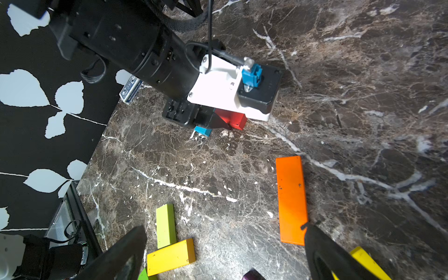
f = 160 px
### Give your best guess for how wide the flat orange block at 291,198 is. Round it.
I'd put it at 3 cm.

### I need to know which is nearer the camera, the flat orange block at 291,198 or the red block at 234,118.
Should be the flat orange block.

